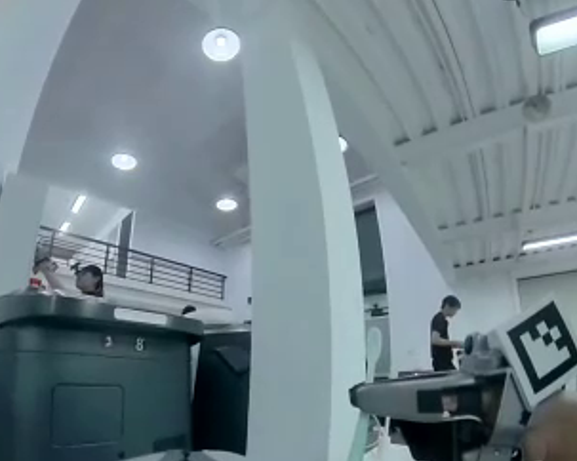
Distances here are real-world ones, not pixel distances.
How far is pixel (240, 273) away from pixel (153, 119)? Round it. ~407 cm
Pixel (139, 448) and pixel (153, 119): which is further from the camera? pixel (153, 119)
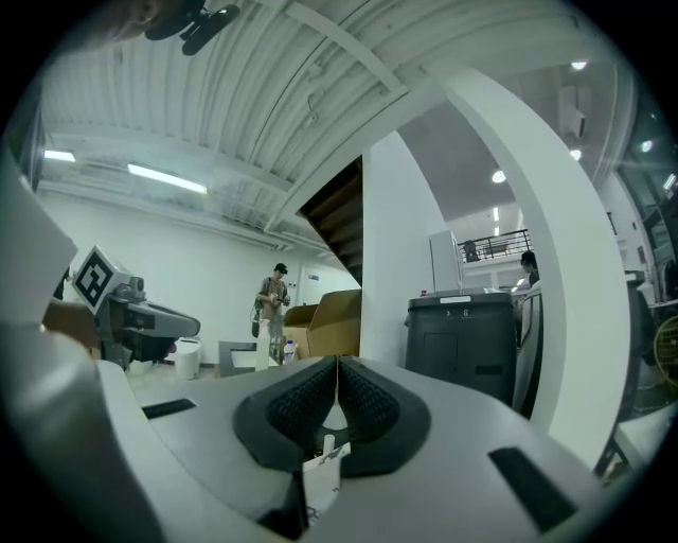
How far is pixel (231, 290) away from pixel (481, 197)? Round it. ~745 cm
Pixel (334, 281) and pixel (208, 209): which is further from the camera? pixel (334, 281)
